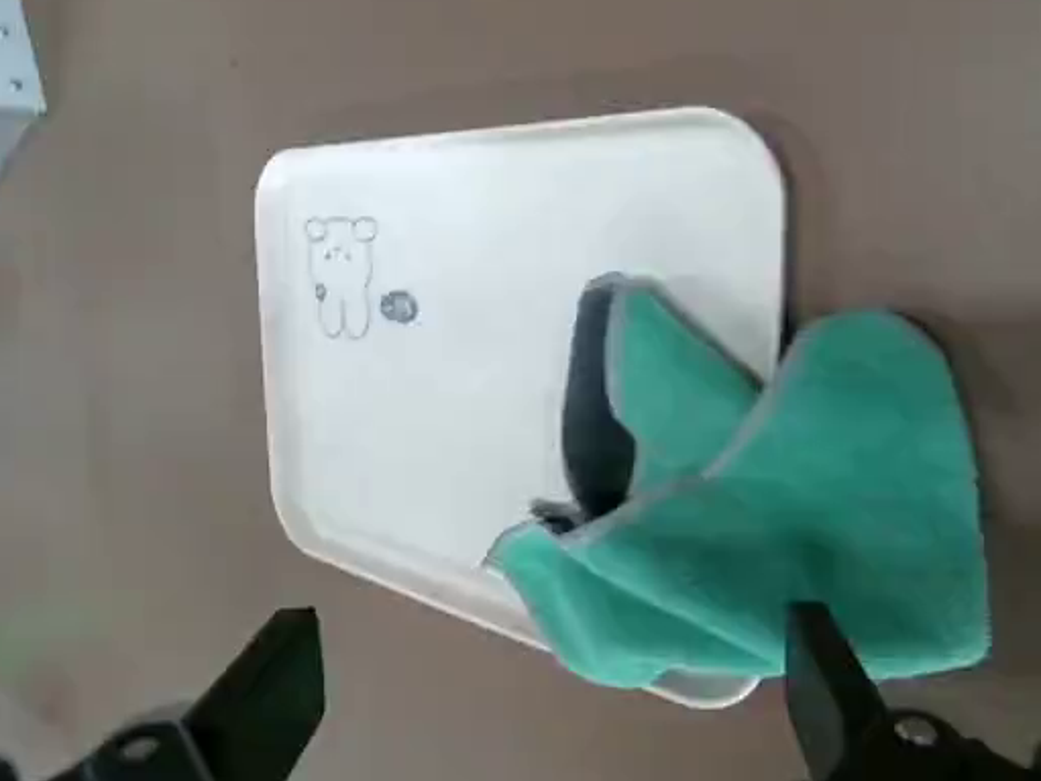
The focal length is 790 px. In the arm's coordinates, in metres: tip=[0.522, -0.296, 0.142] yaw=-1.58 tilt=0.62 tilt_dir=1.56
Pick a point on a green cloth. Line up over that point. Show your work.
Green cloth: at (785, 494)
Spot straight below the gripper: (784, 474)
Offset right in the image ≈ 0.001 m
Offset up in the image ≈ -0.006 m
Image right, in the arm's axes = (cos(yaw), sin(yaw)) = (cos(-1.58), sin(-1.58)) = (-0.009, -1.000)
Image up, in the arm's axes = (-sin(yaw), cos(yaw)) = (1.000, -0.009)
Move = offset right × image right + offset up × image up = 0.001 × (-0.009, -1.000) + (-0.006) × (1.000, -0.009) = (-0.006, -0.001) m
Goal = tip + move = (0.522, -0.296) + (-0.006, -0.001) = (0.516, -0.297) m
Length of the move = √((-0.006)² + (-0.001)²) = 0.006 m
Lined up before moving (within 0.02 m)? 0.006 < 0.02, so yes
